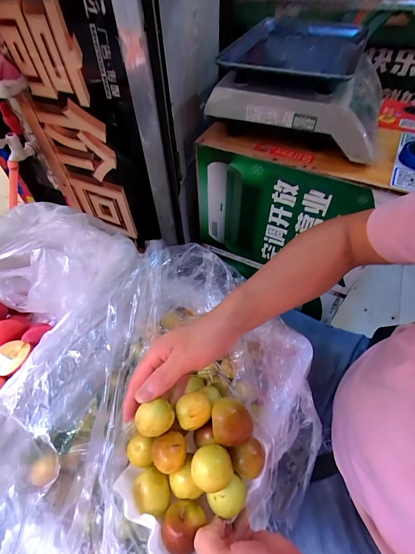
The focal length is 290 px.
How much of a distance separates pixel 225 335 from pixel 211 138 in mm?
474

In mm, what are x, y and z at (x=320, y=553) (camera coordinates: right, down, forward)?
(160, 392, 411)

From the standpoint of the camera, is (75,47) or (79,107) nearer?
(75,47)

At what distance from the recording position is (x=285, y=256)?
38.0cm

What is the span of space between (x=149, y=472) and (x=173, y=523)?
4.8cm

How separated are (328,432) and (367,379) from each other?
0.16 meters

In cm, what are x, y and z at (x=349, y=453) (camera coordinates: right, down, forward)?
(19.0, 23.5, 38.6)

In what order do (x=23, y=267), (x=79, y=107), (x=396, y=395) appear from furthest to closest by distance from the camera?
(x=79, y=107), (x=23, y=267), (x=396, y=395)

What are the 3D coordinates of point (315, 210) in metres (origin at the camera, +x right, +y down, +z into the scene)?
(0.221, -0.136, 0.593)

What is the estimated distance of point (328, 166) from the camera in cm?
54.4

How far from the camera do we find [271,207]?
64.1 centimetres

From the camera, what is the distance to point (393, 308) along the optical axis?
1.10m

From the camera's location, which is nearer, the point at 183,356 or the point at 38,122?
the point at 183,356

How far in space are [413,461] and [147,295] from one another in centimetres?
35.2

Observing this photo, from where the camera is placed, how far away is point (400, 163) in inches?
20.87

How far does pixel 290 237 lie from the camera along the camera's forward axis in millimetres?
674

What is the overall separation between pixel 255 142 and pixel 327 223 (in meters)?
0.29

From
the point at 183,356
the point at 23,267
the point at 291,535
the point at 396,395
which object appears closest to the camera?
the point at 183,356

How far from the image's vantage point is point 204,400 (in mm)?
303

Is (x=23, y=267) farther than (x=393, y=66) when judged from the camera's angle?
No

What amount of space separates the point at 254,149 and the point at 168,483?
589 mm

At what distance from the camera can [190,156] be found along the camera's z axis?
712 mm

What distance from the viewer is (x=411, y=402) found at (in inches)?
11.65
